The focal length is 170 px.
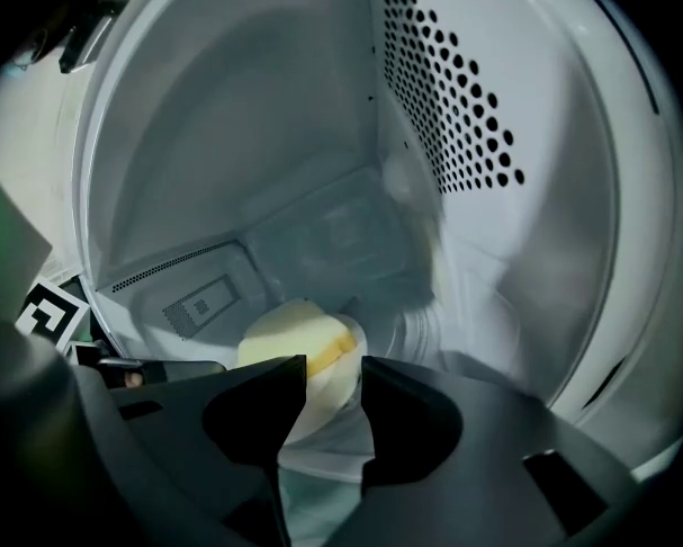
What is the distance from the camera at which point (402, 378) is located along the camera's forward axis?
0.064 meters

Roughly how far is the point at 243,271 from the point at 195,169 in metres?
0.229

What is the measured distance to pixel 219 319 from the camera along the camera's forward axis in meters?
0.238

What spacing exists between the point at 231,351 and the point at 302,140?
0.286 m

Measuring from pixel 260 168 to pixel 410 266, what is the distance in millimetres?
236

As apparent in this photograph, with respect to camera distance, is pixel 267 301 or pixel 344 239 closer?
pixel 344 239

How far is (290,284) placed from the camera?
12.46 inches

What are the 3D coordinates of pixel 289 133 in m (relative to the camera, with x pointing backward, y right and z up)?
(-0.118, -0.044, 0.121)

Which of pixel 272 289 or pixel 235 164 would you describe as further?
pixel 272 289

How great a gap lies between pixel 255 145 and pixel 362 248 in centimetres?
19.7

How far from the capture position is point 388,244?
0.253 m

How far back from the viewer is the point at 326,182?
0.231 metres

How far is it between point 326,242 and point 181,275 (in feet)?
0.752

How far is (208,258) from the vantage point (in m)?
0.237

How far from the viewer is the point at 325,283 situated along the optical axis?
0.298 metres

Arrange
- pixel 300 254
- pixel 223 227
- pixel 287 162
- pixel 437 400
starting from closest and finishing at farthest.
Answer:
pixel 437 400 < pixel 287 162 < pixel 223 227 < pixel 300 254

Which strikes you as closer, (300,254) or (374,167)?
(374,167)

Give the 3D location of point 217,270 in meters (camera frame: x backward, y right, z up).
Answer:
(-0.257, -0.216, 0.005)

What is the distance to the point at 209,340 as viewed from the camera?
208 millimetres

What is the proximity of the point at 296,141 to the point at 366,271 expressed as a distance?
20.5cm

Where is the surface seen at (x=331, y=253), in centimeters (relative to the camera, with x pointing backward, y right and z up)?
(-28.0, -1.7, 3.3)

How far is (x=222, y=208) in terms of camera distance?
0.180m

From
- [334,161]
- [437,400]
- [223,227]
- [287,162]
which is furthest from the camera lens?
[223,227]
